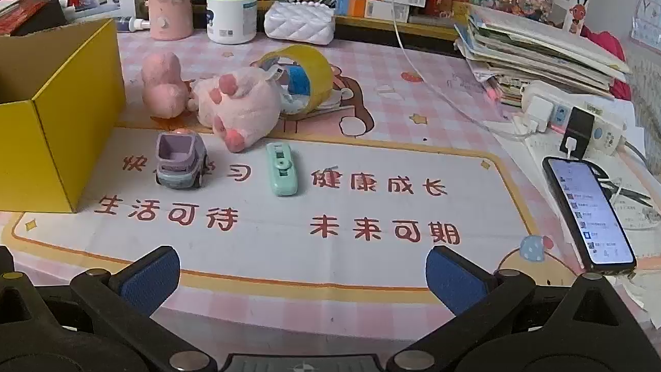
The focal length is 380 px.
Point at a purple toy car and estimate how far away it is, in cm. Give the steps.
Pixel: (179, 161)
Endpoints: (181, 133), (181, 189)
Span in the image = 189 - 133 = 56 px
True span ≈ 5.3 cm
Distance from the camera = focal length × true span / span in the image = 380 × 5.3 / 56 = 36.0 cm
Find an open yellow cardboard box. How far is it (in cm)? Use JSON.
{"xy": [7, 146], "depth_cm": 26.1}
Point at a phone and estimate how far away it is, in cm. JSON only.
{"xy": [589, 215], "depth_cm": 32.3}
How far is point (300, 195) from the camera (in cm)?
36.6
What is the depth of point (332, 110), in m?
0.503
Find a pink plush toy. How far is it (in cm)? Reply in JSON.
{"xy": [233, 105], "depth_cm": 39.1}
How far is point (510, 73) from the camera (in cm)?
54.7
